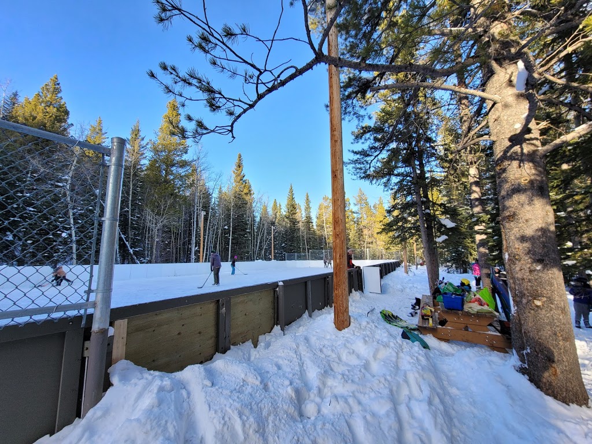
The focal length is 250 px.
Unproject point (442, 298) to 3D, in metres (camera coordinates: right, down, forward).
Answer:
(2.60, 1.35, 4.47)

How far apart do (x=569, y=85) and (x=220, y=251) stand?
103 feet

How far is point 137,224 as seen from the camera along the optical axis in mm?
22062

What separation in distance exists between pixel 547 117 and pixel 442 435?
18.0ft

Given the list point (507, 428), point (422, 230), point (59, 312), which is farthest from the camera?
point (422, 230)

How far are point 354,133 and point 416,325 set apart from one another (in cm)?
681

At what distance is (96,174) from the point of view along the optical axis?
5.87 ft

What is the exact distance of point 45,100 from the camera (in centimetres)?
1816

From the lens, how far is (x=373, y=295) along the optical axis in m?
9.59

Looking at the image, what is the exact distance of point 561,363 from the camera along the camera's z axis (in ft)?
8.98

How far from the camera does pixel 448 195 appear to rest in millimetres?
11102

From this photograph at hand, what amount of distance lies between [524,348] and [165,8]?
5.20 m

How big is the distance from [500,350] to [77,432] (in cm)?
507

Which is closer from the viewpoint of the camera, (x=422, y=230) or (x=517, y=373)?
(x=517, y=373)

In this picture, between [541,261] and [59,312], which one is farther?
[541,261]

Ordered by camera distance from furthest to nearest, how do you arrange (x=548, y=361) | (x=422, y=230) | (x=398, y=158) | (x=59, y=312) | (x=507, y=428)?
(x=422, y=230) > (x=398, y=158) > (x=548, y=361) > (x=507, y=428) > (x=59, y=312)

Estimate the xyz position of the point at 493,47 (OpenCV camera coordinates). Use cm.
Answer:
(250, -221, 320)

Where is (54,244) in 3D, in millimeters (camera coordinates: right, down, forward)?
(-1552, 147, 1619)

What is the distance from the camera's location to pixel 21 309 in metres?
1.31

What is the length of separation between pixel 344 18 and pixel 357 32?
1.11 feet

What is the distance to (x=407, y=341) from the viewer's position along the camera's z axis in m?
3.49

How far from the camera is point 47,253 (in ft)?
5.42

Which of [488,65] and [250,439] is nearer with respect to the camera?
[250,439]
